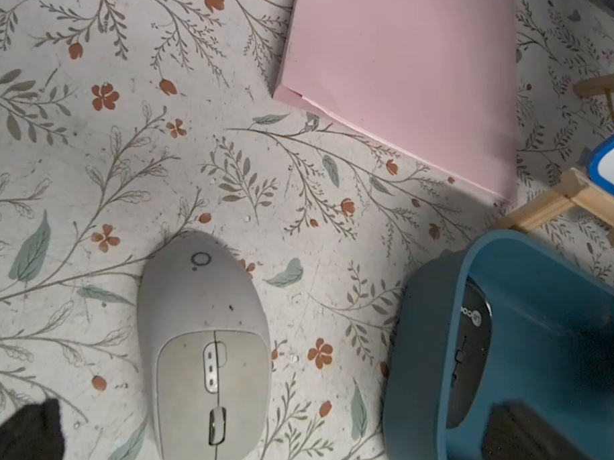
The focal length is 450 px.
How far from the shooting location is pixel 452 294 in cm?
26.9

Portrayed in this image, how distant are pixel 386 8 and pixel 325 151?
0.429 feet

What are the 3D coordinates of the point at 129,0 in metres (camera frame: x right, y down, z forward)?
(-0.116, -0.140, 0.268)

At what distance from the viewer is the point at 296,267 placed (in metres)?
0.296

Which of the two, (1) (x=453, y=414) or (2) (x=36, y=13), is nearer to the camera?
(2) (x=36, y=13)

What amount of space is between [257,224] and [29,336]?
0.136 m

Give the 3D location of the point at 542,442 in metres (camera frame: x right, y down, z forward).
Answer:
(0.039, 0.033, 0.086)

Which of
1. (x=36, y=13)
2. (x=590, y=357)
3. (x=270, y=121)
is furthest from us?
(x=590, y=357)

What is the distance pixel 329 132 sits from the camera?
0.326 meters

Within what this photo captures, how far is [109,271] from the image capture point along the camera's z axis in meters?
0.241

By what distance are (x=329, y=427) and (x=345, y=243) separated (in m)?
0.106

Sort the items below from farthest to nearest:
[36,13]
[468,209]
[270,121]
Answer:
[468,209]
[270,121]
[36,13]

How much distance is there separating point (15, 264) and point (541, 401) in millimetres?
365

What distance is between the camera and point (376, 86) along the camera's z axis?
1.107 ft

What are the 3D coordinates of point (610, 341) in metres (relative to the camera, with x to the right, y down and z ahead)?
(0.237, 0.079, 0.394)

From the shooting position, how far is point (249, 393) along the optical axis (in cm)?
23.5

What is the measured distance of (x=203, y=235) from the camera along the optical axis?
0.874 feet

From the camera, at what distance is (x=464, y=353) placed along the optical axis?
12.10 inches

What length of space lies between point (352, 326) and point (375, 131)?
13.0cm

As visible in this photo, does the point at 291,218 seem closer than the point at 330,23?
Yes

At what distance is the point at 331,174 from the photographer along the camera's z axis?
320 mm

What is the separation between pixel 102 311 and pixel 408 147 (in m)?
0.238
